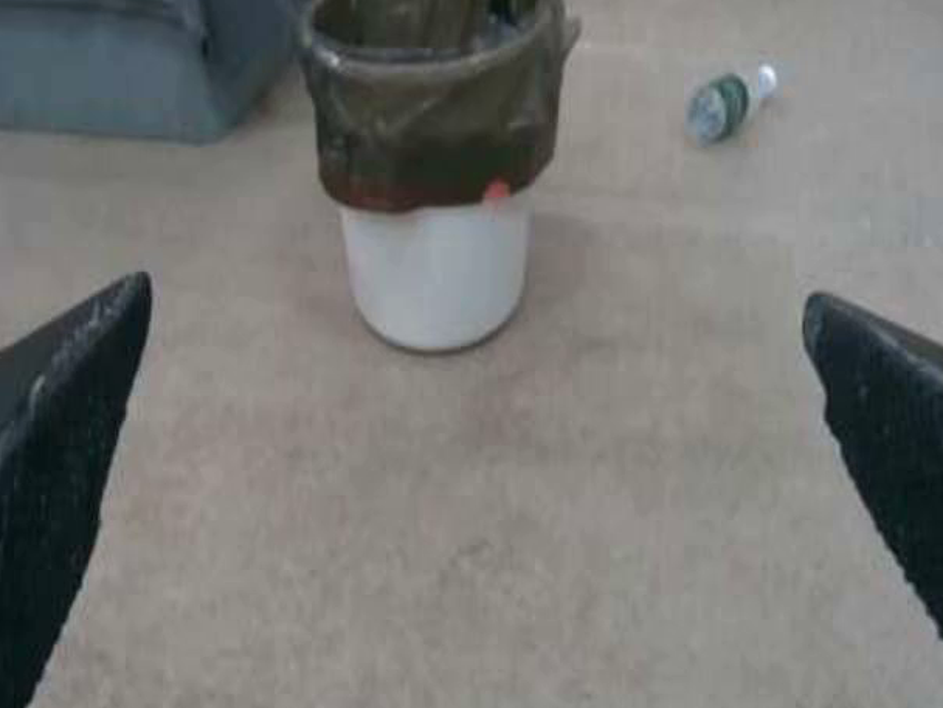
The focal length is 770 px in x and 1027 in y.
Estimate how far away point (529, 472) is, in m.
0.686
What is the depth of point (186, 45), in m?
1.087
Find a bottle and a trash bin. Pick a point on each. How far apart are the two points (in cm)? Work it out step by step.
Bottle: pixel (725, 101), depth ≈ 101.1 cm
Trash bin: pixel (388, 89), depth ≈ 65.9 cm
Offset in the image plane ≈ 45.2 cm
Depth offset = 101.1 - 65.9 = 35.2 cm
Distance = sqrt(offset in the image plane^2 + depth offset^2) = sqrt(45.2^2 + 35.2^2) = 57.3 cm
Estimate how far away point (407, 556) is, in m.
0.637
